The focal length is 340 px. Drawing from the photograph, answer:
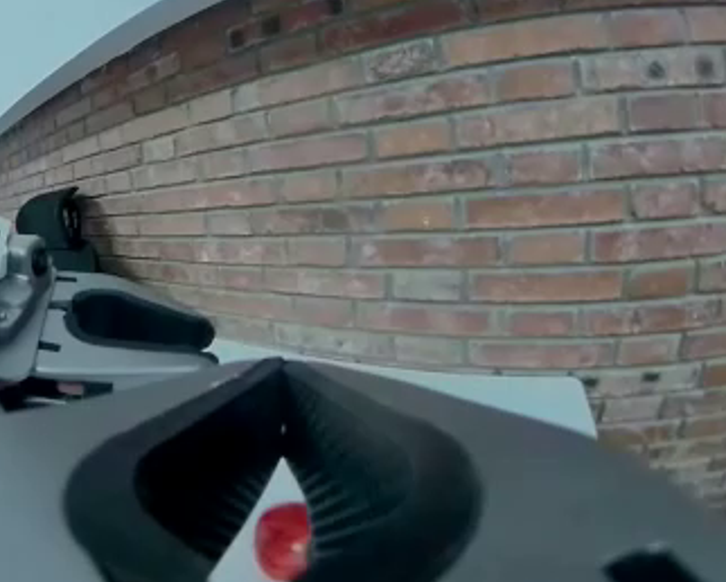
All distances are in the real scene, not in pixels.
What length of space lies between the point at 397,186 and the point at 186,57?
1.546 ft

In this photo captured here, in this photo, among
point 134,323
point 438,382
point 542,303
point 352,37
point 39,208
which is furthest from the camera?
point 39,208

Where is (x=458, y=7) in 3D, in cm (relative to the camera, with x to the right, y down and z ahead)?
(14.5, -36.3, 35.4)

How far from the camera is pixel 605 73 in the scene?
0.344 meters

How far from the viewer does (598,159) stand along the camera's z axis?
39.5 cm

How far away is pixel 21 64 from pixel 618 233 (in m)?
1.267

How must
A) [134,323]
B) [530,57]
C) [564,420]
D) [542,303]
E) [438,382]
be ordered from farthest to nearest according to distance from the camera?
[438,382], [542,303], [564,420], [530,57], [134,323]

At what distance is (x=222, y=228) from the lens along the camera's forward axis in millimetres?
614

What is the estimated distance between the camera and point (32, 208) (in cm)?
65.8

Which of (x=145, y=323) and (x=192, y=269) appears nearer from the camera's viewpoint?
(x=145, y=323)

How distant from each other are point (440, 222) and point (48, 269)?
1.511ft

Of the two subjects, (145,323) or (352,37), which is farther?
(352,37)

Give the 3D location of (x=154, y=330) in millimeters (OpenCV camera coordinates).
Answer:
(-144, 34, 219)

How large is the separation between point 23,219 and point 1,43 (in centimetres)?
52.7

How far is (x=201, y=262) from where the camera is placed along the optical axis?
2.188 ft

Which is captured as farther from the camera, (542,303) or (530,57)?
(542,303)

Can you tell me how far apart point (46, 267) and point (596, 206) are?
57.8cm

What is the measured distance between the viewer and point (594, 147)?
0.391 m

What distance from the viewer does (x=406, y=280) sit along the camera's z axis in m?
0.545

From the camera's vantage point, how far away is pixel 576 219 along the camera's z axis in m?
0.436

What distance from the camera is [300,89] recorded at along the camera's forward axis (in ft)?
1.507

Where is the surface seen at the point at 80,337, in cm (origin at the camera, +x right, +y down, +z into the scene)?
(-14.7, 3.3, 14.9)

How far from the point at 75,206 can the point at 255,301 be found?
0.583m
